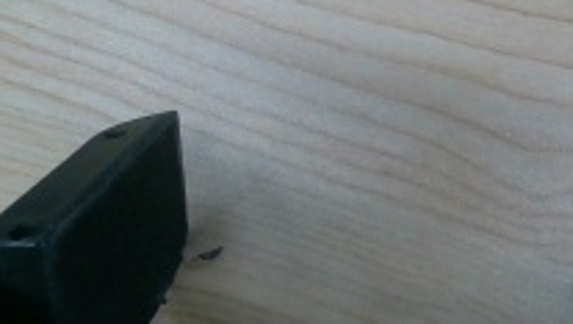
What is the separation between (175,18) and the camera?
0.126 metres

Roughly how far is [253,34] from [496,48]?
4.9 cm

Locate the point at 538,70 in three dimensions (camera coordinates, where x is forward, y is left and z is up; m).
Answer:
(0.111, -0.049, 0.018)

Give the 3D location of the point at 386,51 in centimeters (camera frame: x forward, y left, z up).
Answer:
(11.7, -2.0, 2.2)

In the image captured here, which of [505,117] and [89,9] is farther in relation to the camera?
[89,9]

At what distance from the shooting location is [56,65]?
125 millimetres

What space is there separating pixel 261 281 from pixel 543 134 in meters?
0.057

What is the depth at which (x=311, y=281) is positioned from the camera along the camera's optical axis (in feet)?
0.335

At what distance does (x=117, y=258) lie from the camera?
7.6 cm

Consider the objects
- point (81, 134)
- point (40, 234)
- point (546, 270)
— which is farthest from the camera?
point (81, 134)

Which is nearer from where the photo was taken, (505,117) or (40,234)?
(40,234)

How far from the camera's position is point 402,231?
10.3cm

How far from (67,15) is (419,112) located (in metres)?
0.075

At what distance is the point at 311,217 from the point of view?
4.18 inches

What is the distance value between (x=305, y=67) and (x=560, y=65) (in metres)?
0.050

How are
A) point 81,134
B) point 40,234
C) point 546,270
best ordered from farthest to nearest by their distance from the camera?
point 81,134, point 546,270, point 40,234

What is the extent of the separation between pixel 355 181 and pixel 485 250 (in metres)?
0.025

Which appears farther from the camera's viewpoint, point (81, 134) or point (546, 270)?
point (81, 134)

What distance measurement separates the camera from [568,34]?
0.371ft

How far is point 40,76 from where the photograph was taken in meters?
0.124

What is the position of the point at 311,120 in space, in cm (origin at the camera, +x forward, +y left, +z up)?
(11.3, -0.5, 0.8)

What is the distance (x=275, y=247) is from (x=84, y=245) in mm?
41

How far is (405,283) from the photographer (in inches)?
3.93
